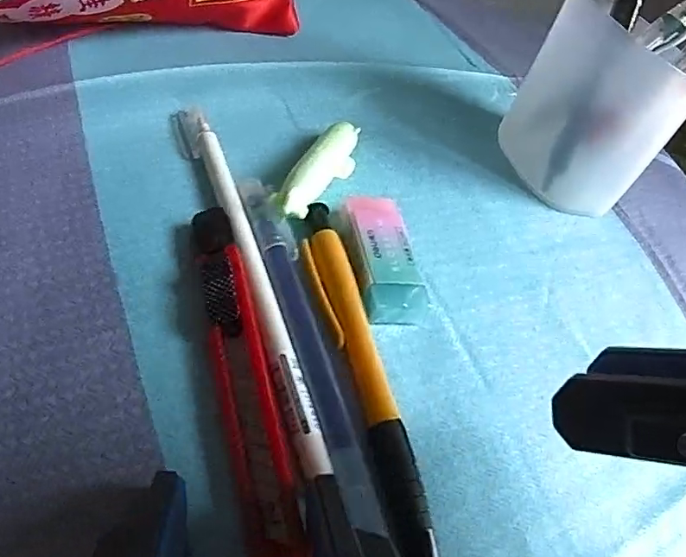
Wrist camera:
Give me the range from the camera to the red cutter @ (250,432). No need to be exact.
Approximately 5 in.
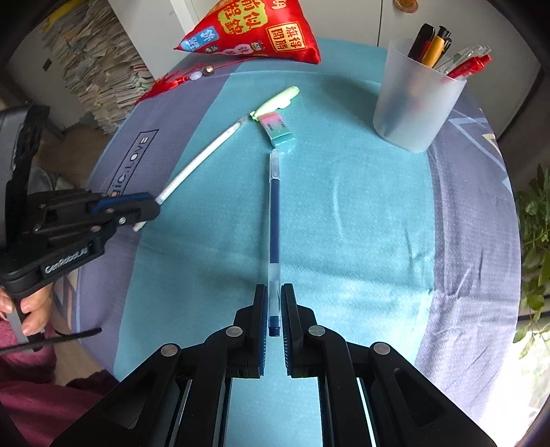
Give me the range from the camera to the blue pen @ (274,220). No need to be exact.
Approximately 6 in.
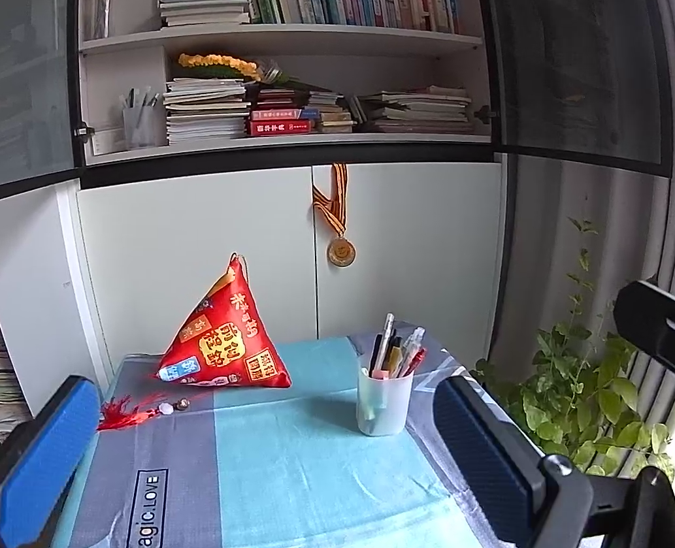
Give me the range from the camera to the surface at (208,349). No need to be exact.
Approximately 21 in.
